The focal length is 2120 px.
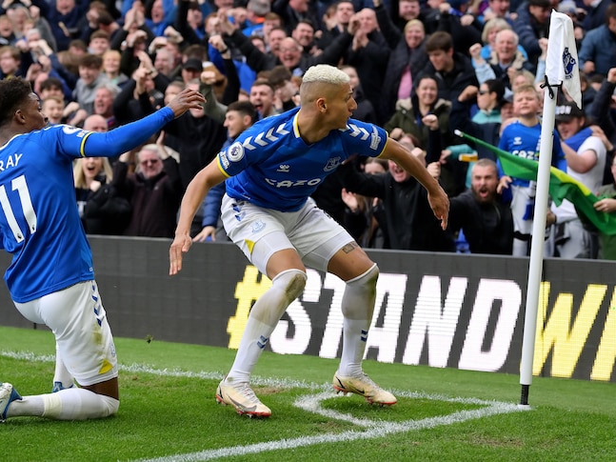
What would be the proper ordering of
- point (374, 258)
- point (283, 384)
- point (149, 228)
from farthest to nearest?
point (149, 228) > point (374, 258) > point (283, 384)

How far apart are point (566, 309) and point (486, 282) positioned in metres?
0.96

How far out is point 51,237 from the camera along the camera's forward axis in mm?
12923

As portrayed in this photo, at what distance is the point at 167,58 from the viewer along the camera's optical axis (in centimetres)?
2876

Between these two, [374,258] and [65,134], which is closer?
[65,134]

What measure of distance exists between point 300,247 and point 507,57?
10.5 metres

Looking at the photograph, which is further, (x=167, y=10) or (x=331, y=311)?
(x=167, y=10)

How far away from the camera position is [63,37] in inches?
1429

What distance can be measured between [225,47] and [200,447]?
1539 centimetres

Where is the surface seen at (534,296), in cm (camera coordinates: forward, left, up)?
(1416, -151, -44)

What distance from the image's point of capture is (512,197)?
21.7 m

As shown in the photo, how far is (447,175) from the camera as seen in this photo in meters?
22.4

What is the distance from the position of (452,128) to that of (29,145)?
11011 mm

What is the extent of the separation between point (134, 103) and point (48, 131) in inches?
518

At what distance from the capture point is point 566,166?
844 inches

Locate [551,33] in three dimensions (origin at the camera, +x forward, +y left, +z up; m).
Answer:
(13.99, -1.61, 1.30)

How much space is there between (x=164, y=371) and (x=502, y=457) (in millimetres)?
6561

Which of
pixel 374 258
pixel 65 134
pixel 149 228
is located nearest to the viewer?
pixel 65 134

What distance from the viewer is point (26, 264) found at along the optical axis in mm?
13026

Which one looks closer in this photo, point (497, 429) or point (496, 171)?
point (497, 429)

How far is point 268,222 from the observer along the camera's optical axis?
47.0 ft

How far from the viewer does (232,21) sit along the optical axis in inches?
1247

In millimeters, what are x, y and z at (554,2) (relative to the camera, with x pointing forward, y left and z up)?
(27015, -3145, 2915)
